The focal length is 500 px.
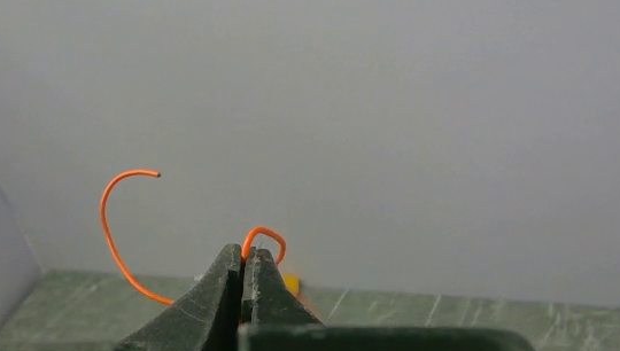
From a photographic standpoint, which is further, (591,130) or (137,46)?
(137,46)

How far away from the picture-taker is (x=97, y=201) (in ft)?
2.842

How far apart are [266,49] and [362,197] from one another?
257 millimetres

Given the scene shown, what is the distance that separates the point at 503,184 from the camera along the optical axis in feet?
2.259

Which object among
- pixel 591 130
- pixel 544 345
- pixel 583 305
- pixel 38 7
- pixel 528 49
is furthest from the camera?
pixel 583 305

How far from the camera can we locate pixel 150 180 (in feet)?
2.663

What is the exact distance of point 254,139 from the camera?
0.726 metres

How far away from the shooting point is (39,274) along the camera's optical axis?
1.009m

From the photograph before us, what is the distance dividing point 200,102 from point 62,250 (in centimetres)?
49.9

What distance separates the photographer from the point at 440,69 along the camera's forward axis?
616 millimetres

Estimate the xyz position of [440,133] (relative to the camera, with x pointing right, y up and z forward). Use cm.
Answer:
(16.7, 5.4, 66.5)

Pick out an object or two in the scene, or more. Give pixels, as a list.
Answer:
- orange cable [108, 238]

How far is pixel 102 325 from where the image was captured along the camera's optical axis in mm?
851

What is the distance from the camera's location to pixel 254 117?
705mm

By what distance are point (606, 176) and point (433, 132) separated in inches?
8.63

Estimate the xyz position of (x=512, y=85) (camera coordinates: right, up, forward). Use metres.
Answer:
(0.236, 0.105, 0.611)

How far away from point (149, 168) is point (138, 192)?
0.064 m

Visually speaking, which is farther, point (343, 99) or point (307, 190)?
point (307, 190)
